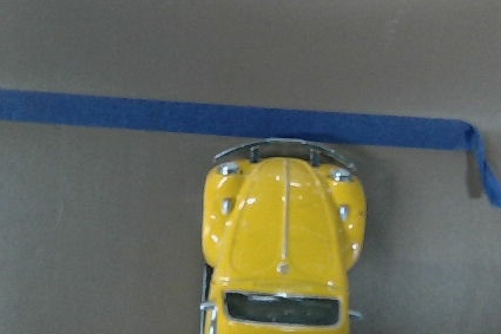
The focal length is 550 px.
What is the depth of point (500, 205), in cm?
18.2
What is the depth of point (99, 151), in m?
0.18
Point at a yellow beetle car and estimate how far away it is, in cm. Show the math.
Position in the image: (283, 198)
Opposite edges: (200, 306), (348, 308)
Span in pixels = √((348 - 200)² + (308 - 306)²) = 148 px
True span ≈ 4.0 cm
Depth = focal length × true span / span in pixels = 550 × 4.0 / 148 = 14.9 cm
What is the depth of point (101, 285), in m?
0.18
